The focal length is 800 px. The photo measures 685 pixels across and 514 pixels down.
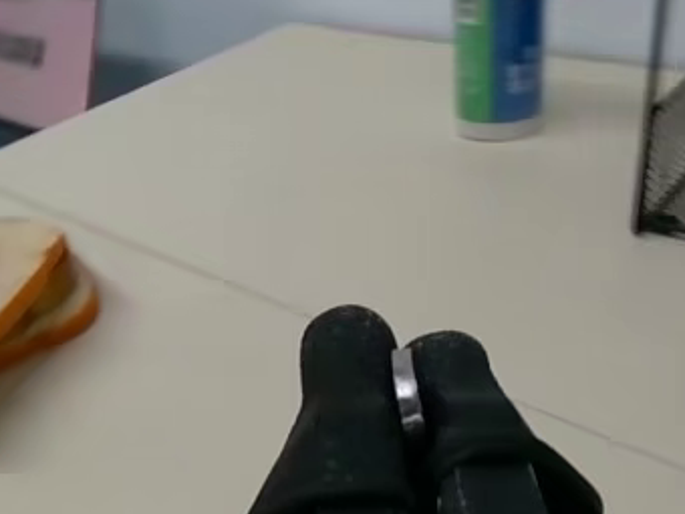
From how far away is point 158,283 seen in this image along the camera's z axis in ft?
1.425

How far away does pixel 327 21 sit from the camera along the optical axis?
84.2 centimetres

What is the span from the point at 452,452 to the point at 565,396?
268 millimetres

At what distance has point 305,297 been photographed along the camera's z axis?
405mm

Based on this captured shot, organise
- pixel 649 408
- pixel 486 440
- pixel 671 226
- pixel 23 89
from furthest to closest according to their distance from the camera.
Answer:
pixel 23 89 > pixel 671 226 > pixel 649 408 > pixel 486 440

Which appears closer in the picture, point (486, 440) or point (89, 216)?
point (486, 440)

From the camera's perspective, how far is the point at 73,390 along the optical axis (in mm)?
361

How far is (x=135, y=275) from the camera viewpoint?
446 millimetres

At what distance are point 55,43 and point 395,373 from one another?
1014mm

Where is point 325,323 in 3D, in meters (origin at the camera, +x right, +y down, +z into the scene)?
(-0.002, 0.008, 0.100)

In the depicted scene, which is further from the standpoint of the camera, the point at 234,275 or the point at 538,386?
the point at 234,275

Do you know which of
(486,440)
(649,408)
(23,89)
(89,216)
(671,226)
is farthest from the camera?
(23,89)

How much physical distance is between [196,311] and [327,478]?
34.8 centimetres

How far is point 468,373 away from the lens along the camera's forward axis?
0.088 metres

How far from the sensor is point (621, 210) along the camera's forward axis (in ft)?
1.458

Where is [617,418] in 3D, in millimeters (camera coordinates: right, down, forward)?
(106, 63, 308)

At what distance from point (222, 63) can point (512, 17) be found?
35.1cm

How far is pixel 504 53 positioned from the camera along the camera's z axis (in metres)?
0.511

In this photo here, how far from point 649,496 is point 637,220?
17.9cm

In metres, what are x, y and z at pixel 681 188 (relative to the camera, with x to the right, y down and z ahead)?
(0.189, -0.038, 0.454)

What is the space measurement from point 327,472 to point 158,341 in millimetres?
334

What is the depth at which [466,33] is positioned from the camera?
515 millimetres
